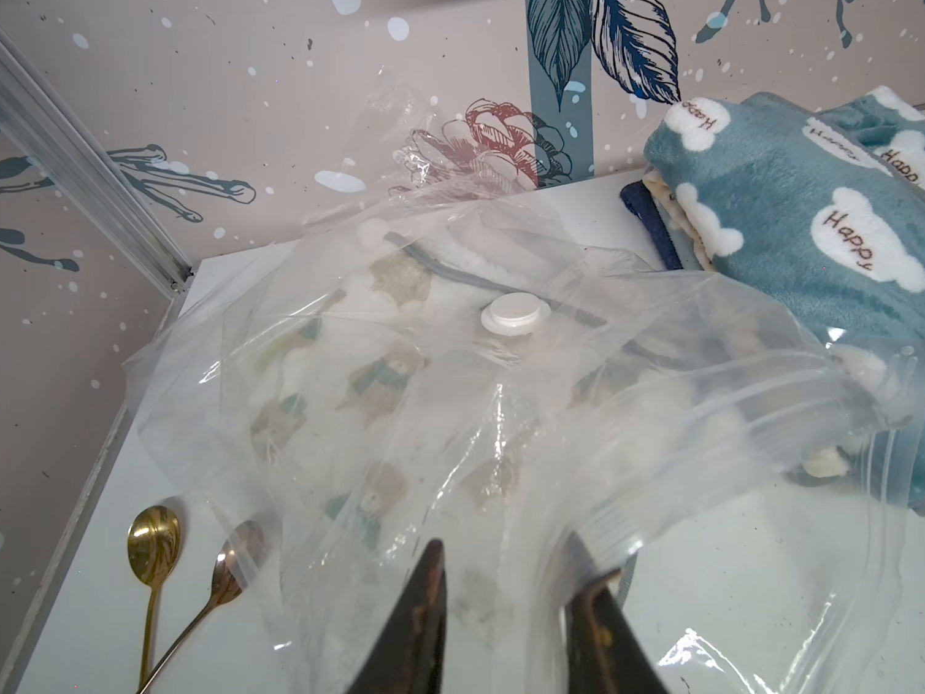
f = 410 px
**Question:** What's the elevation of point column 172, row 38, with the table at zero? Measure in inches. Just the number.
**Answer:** 9.0

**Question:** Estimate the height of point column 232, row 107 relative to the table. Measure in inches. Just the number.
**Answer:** 6.1

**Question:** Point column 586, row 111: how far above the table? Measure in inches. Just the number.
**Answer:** 2.5

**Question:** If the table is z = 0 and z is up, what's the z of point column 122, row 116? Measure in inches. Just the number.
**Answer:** 6.7

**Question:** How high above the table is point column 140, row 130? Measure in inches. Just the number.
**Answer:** 6.0

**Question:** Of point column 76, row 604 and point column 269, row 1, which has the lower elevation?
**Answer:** point column 76, row 604

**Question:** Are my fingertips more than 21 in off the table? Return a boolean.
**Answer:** False.

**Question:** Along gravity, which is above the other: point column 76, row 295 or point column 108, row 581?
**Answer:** point column 76, row 295

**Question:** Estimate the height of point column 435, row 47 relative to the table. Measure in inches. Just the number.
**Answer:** 6.7

